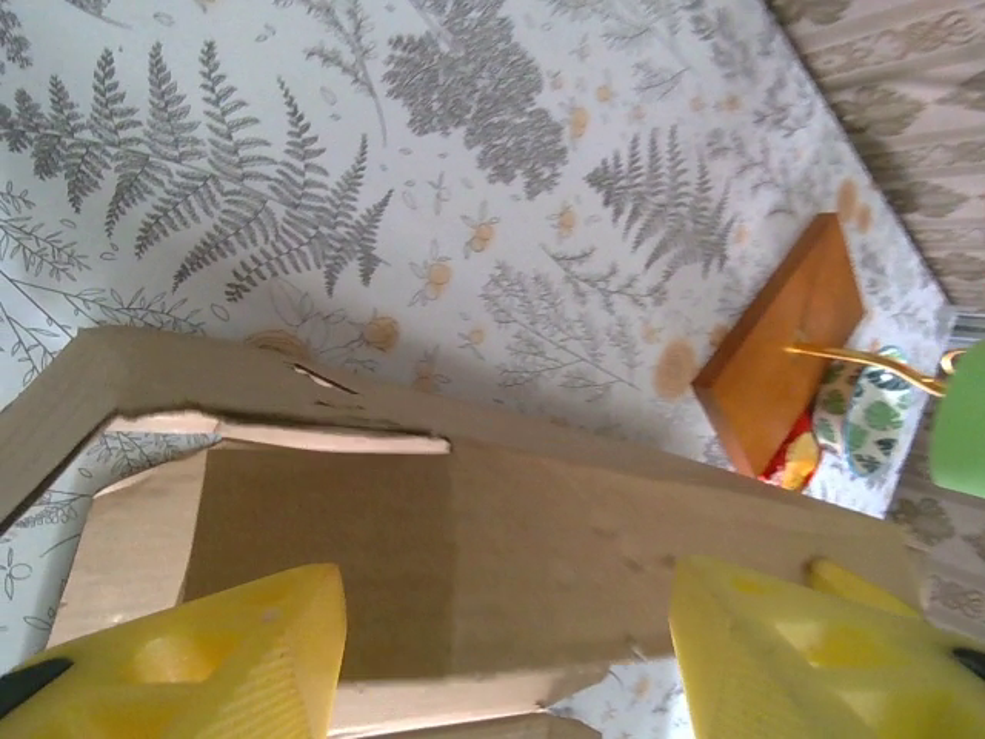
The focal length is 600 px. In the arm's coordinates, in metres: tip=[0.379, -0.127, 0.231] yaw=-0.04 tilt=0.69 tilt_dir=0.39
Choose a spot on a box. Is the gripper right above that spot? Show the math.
Box: at (508, 547)
Spot straight below the gripper: (409, 520)
Error right in the image ~ 0.021 m
Error up in the image ~ -0.011 m
Image right, in the arm's axes = (cos(yaw), sin(yaw)) = (cos(-0.04), sin(-0.04)) = (0.999, -0.040)
Image up, in the arm's axes = (-sin(yaw), cos(yaw)) = (0.040, 0.999)
Move = error right * image right + error up * image up = 0.021 * (0.999, -0.040) + (-0.011) * (0.040, 0.999) = (0.021, -0.012) m
Target = tip + move = (0.379, -0.127) + (0.021, -0.012) = (0.400, -0.139) m
Length of the move = sqrt(0.021**2 + (-0.012)**2) = 0.024 m
Lined up (within 0.02 m)? 0.024 >= 0.02, so no
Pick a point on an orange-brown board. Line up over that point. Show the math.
Orange-brown board: at (754, 388)
Spot straight below the gripper: (409, 520)
Error right in the image ~ 0.396 m
Error up in the image ~ -0.055 m (measured in the arm's xy plane; from this camera angle, the point appears above the landing spot)
Image right, in the arm's axes = (cos(yaw), sin(yaw)) = (cos(-0.04), sin(-0.04)) = (0.999, -0.040)
Image up, in the arm's axes = (-sin(yaw), cos(yaw)) = (0.040, 0.999)
Move = error right * image right + error up * image up = 0.396 * (0.999, -0.040) + (-0.055) * (0.040, 0.999) = (0.393, -0.071) m
Target = tip + move = (0.379, -0.127) + (0.393, -0.071) = (0.772, -0.198) m
Length of the move = sqrt(0.393**2 + (-0.071)**2) = 0.399 m
Lined up before moving (within 0.02 m)? 0.399 >= 0.02, so no
